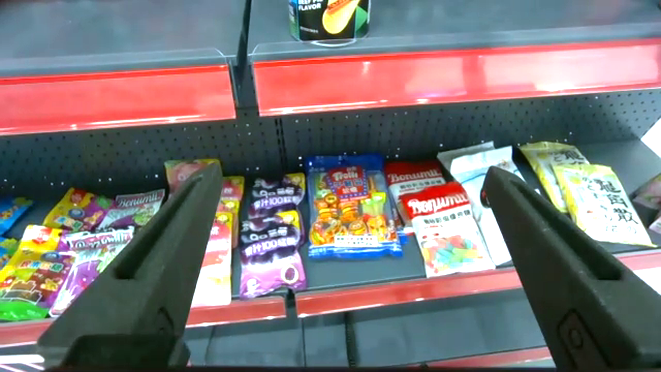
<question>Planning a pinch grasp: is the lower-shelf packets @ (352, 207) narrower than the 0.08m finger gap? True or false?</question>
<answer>False.</answer>
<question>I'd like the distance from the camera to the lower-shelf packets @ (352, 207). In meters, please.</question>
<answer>0.644m.</answer>
